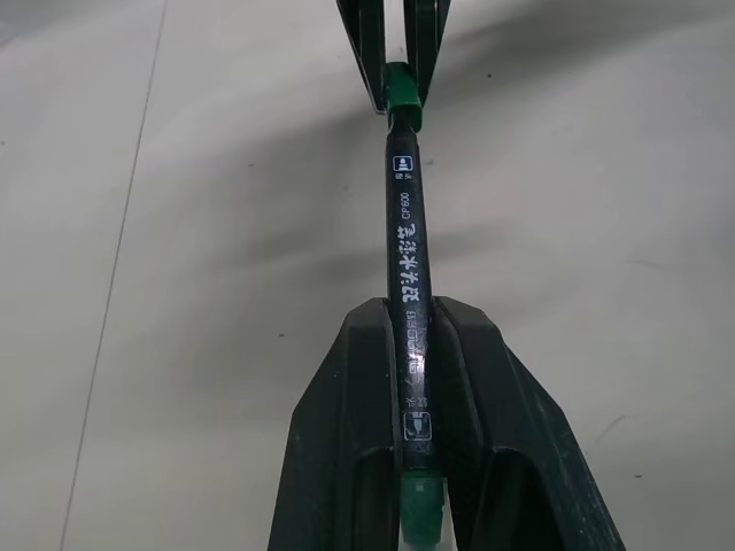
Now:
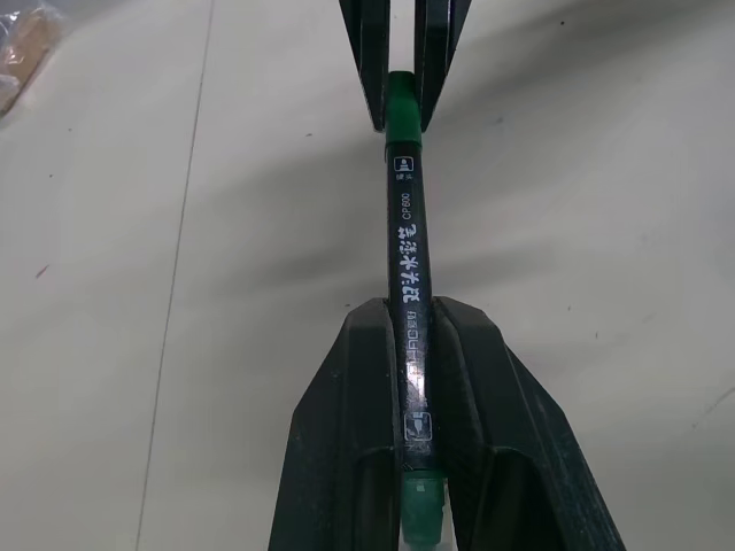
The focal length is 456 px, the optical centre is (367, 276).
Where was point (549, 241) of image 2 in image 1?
[476, 288]
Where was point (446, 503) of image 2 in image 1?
on the gripper
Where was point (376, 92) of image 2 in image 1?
moved
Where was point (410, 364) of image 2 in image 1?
moved
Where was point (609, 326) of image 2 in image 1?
hidden
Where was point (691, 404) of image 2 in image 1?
[592, 443]
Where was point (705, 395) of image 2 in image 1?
[604, 434]
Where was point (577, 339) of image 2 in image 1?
hidden
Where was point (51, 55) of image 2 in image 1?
out of view
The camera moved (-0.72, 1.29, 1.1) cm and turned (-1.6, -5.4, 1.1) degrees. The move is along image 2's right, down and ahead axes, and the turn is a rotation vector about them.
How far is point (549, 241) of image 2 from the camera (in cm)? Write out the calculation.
In image 1: (476, 288)
Lens distortion: small
With the camera's turn undone = (476, 288) rotated by (1.6, 5.4, -1.1) degrees = (523, 273)
Disparity in y = 273 - 241 = 32 px
Pixels from centre = 273 - 276 = -3 px
Depth = (focal length × move down - pixels from centre × move ahead) / disparity = (456 × 1.29 - (-3) × 1.1) / 32 = (588.24 - (-3.3)) / 32 = 591.54 / 32 = 18.5 cm
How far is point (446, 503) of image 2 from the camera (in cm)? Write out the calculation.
In image 1: it moves with the camera, so can't triangulate
Depth by eye ≈ 7.8 cm
